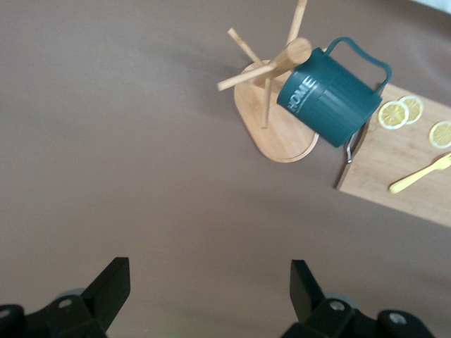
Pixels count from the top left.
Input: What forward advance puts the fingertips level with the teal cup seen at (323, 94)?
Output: Roughly 0.15 metres.
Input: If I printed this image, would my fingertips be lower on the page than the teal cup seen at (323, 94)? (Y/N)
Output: Y.
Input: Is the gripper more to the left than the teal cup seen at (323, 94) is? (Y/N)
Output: Y.
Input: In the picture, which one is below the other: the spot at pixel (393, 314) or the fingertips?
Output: The spot at pixel (393, 314).
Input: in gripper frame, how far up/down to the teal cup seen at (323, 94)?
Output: Up 0.14 metres.
